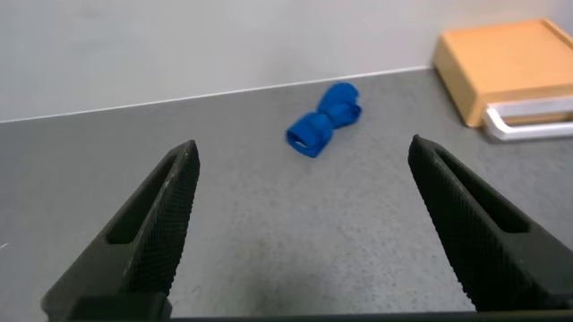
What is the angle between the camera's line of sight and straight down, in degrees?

42°

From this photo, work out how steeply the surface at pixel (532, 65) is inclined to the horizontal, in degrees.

1°

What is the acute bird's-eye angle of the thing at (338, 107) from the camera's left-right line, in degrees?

39°

